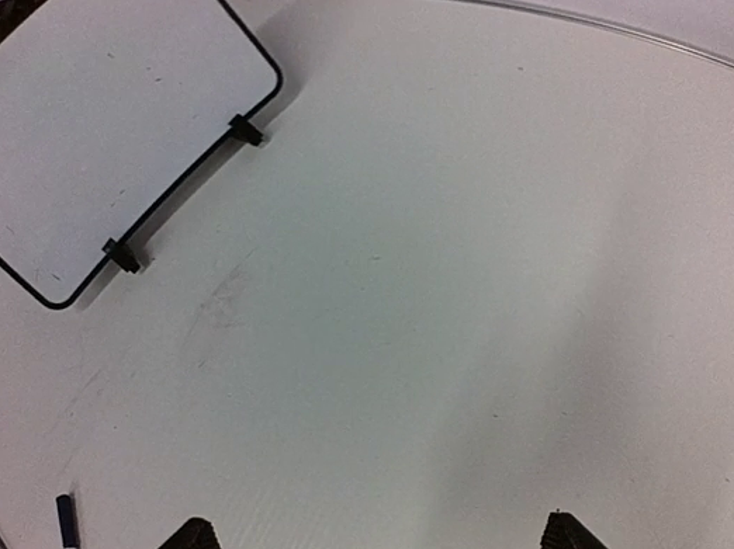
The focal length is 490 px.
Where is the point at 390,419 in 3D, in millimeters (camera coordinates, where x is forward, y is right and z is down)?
(278, 14, 86)

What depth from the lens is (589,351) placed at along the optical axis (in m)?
0.265

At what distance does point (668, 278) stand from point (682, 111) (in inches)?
6.59

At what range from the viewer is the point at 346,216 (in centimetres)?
36.0

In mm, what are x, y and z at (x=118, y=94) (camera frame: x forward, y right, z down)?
(340, -201, -147)

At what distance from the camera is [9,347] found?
0.405 meters

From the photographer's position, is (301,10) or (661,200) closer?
(661,200)

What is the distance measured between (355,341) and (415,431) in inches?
2.81

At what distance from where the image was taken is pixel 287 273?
0.350 meters

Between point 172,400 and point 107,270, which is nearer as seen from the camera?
point 172,400

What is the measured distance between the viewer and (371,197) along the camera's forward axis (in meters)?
0.364

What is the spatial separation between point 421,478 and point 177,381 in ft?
0.617

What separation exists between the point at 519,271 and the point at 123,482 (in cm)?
31.7

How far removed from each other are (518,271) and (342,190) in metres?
0.151

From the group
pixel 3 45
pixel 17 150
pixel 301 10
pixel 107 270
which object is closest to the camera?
pixel 3 45

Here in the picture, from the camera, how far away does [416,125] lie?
390 millimetres

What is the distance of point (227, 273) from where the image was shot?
1.199 ft

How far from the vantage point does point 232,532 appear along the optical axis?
0.266 metres

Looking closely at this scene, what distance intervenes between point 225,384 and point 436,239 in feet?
0.579

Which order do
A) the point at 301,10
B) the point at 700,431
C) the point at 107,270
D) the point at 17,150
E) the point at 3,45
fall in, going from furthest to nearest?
the point at 301,10 > the point at 107,270 > the point at 17,150 > the point at 3,45 > the point at 700,431

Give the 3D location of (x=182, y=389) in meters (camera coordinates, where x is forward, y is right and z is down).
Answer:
(0.326, -0.134, 0.082)

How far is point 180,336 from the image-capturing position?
0.349 metres

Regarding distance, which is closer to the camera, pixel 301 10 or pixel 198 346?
pixel 198 346
